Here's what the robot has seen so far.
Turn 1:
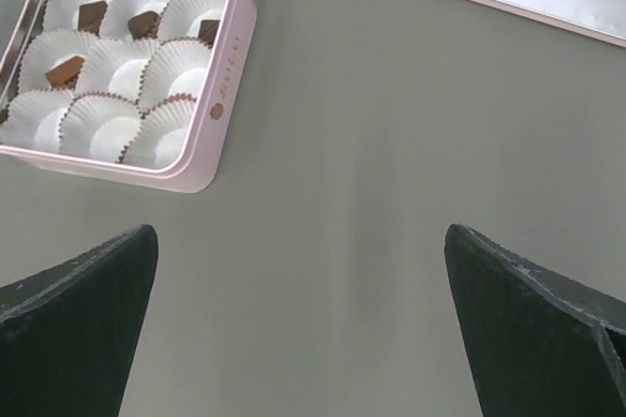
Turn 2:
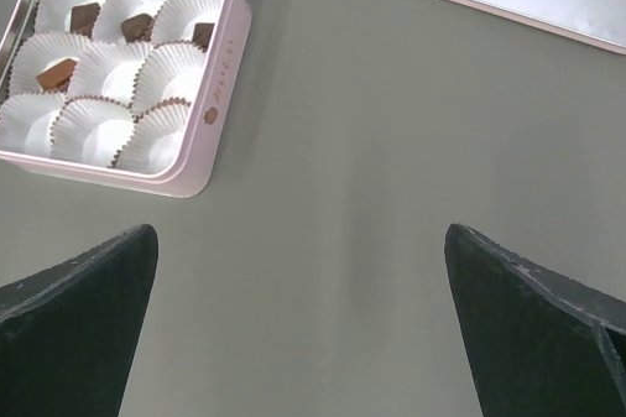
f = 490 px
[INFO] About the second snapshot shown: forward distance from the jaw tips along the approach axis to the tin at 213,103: 0.19 m
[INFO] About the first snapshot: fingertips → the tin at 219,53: 0.24 m
